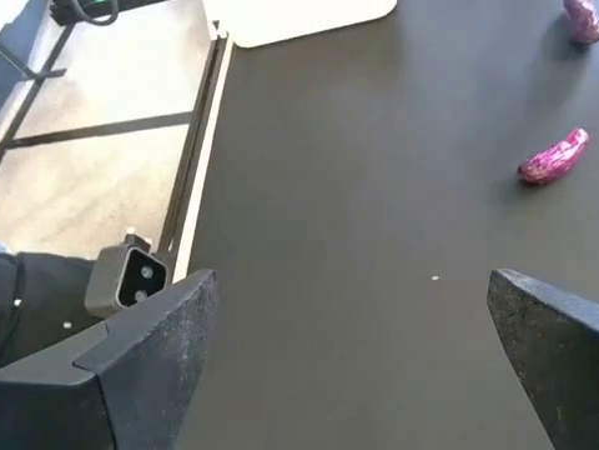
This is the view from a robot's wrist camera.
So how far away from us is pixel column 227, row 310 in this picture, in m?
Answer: 0.301 m
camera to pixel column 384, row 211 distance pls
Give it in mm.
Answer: 303 mm
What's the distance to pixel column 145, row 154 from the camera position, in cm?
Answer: 178.2 cm
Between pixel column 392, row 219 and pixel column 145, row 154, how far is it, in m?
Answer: 1.678 m
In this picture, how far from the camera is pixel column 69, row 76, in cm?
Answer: 231.7 cm
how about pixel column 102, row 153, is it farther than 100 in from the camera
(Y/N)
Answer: N
